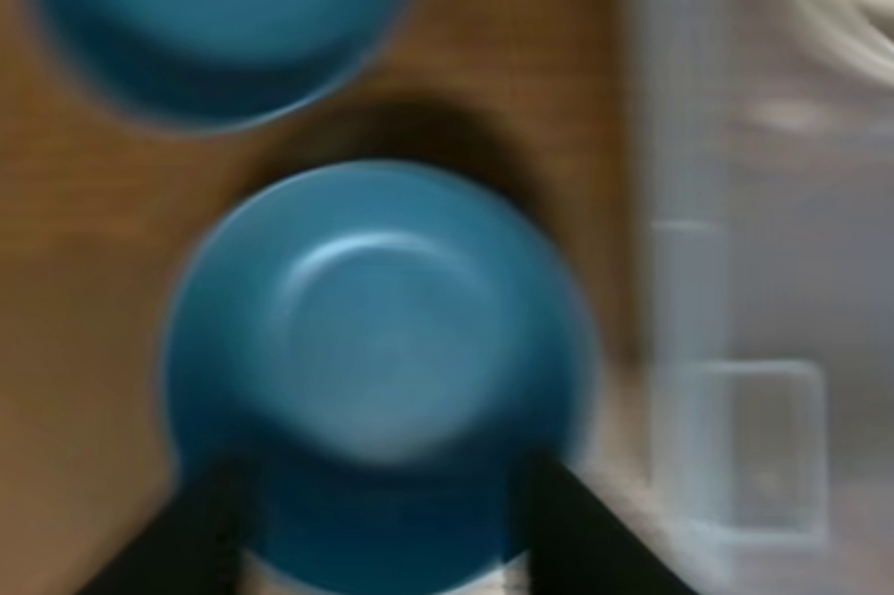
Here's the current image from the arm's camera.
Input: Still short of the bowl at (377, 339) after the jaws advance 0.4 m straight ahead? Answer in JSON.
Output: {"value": false}
